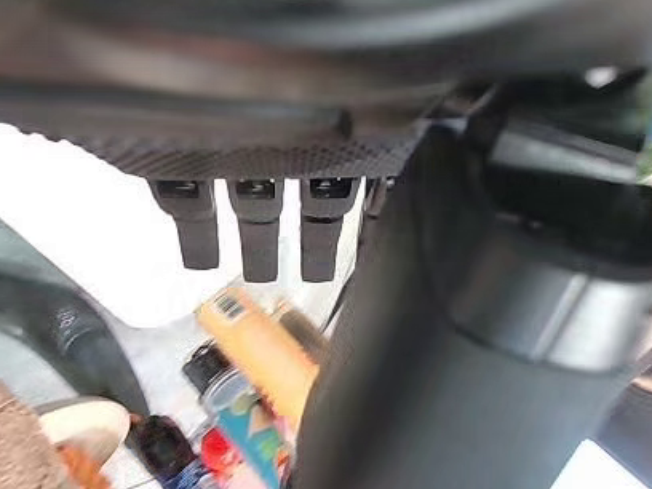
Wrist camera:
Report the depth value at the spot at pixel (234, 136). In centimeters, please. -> 7.0
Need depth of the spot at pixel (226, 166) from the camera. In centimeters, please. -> 8.4
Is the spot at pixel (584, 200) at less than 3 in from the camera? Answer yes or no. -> yes
